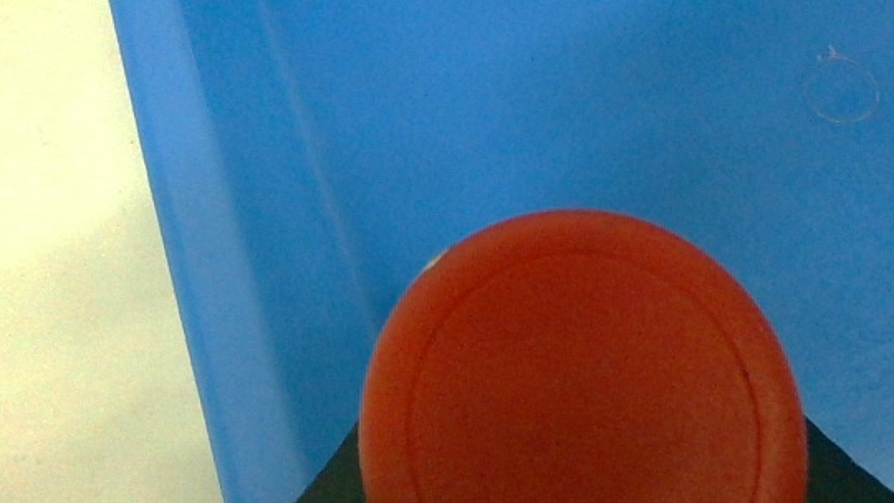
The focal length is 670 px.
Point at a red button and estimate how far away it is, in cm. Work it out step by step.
Position in the image: (580, 386)
Opposite edges: (366, 380), (792, 380)
Apparent size = 792 − 366 = 426 px
Physical size ≈ 4.2 cm
Depth = focal length × physical size ÷ apparent size = 670 × 4.2 ÷ 426 = 6.6 cm
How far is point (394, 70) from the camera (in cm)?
15.6
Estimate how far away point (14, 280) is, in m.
0.144
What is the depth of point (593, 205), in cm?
14.6
